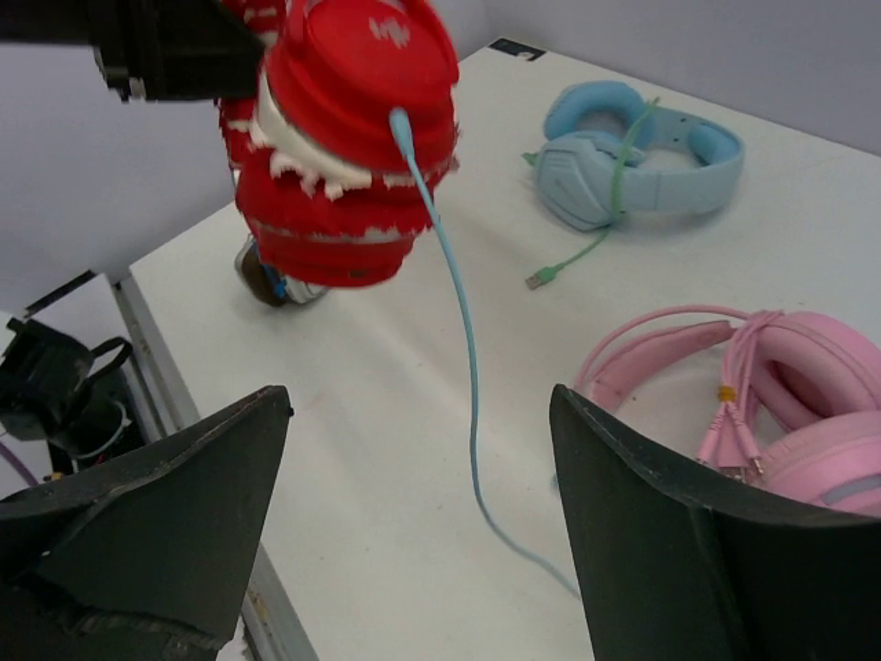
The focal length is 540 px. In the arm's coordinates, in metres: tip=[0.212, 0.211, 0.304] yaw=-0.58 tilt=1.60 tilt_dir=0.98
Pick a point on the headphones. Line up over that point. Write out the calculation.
Headphones: at (576, 164)
Going straight down, the gripper lands at: (530, 634)
Offset right in the picture ≈ 0.097 m
Offset up in the picture ≈ 0.391 m
Picture right, in the arm's axes = (cos(yaw), sin(yaw)) = (cos(-0.58), sin(-0.58)) = (0.836, -0.548)
Picture up, in the arm's axes = (-sin(yaw), cos(yaw)) = (0.548, 0.836)
Move = offset right · picture right + offset up · picture up = 0.097 · (0.836, -0.548) + 0.391 · (0.548, 0.836) = (0.295, 0.274) m
New position = tip + move = (0.212, 0.211) + (0.295, 0.274) = (0.507, 0.485) m
Length of the move = √(0.295² + 0.274²) = 0.403 m
Lined up already (within 0.02 m)? 0.403 ≥ 0.02, so no
